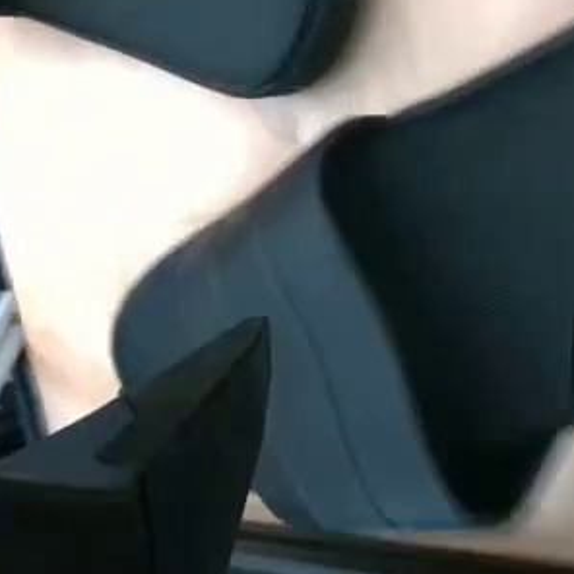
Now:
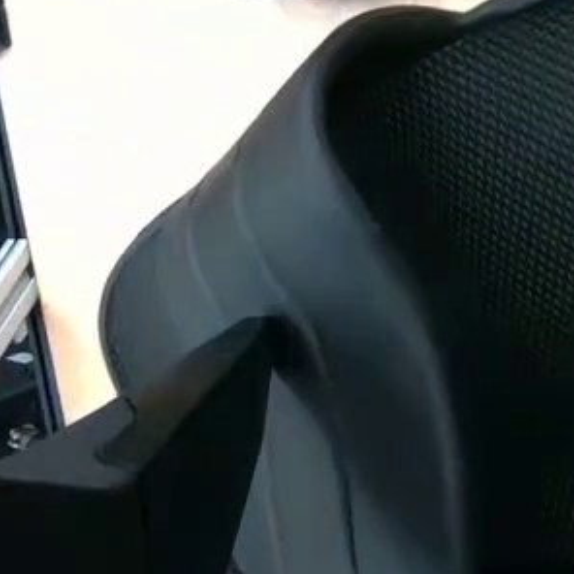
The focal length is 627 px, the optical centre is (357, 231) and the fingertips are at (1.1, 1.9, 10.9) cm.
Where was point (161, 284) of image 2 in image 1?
[181, 311]
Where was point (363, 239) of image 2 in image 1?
[356, 278]
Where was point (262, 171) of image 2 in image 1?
[275, 221]
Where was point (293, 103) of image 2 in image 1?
[297, 183]
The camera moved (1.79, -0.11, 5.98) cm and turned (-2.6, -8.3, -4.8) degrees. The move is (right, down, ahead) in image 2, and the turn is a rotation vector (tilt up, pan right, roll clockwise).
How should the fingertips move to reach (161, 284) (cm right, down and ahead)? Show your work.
Same point in image 1: (181, 311)
Lens distortion: small
Corrected for the turn = (181, 311) rotated by (2.6, 8.3, 4.8) degrees = (272, 270)
Disparity in x = 272 - 161 = 111 px
Pixels from centre = 272 - 357 = -85 px
Depth = (focal length * move right - pixels from centre * move ahead) / disparity = (627 * 1.79 - (-85) * 5.98) / 111 = (1122.33 - (-508.3)) / 111 = 1630.63 / 111 = 14.7 cm
Right of the camera = (x - centre x) * depth / focal length = (161 - 357) * 14.7 / 627 = -4.6 cm
Down from the camera = (y - centre y) * depth / focal length = (284 - 231) * 14.7 / 627 = 1.2 cm
From the fingertips = (right, down, depth) - fingertips = (-4.6, 1.2, 14.7) - (1.1, 1.9, 10.9) = (-5.7, -0.7, 3.8) cm
Would closing now pinch that exact spot? no
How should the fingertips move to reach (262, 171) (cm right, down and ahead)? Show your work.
Same point in image 1: (275, 221)
Lens distortion: small
Corrected for the turn = (275, 221) rotated by (2.6, 8.3, 4.8) degrees = (368, 190)
Disparity in x = 368 - 262 = 106 px
Pixels from centre = 368 - 357 = 11 px
Depth = (focal length * move right - pixels from centre * move ahead) / disparity = (627 * 1.79 - 11 * 5.98) / 106 = (1122.33 - 65.78) / 106 = 1056.55 / 106 = 10.0 cm
Right of the camera = (x - centre x) * depth / focal length = (262 - 357) * 10.0 / 627 = -1.5 cm
Down from the camera = (y - centre y) * depth / focal length = (171 - 231) * 10.0 / 627 = -1.0 cm
From the fingertips = (right, down, depth) - fingertips = (-1.5, -1.0, 10.0) - (1.1, 1.9, 10.9) = (-2.6, -2.9, -0.9) cm
Would closing now pinch that exact spot? no
